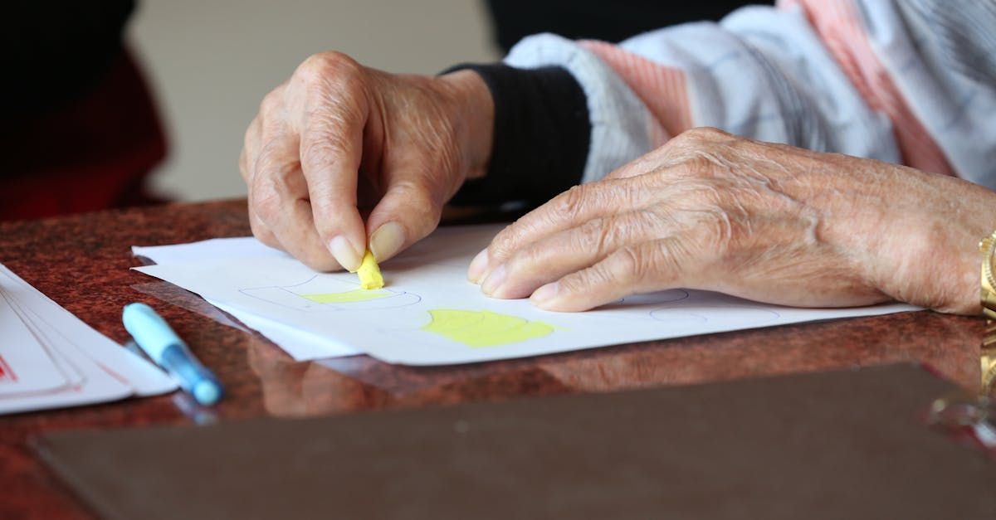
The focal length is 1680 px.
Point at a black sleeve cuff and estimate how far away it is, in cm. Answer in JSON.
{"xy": [531, 135], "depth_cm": 75.8}
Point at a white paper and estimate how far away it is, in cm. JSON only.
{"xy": [458, 303], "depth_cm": 59.3}
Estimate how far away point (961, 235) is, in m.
0.589
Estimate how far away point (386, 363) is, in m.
0.528
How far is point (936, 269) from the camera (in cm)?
58.0
